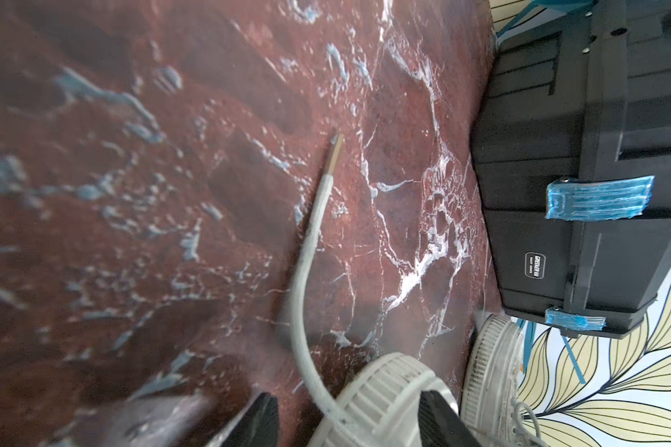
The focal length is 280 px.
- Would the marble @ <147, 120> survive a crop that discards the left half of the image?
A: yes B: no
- B
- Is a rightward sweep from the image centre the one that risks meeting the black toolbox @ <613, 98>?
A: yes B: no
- A
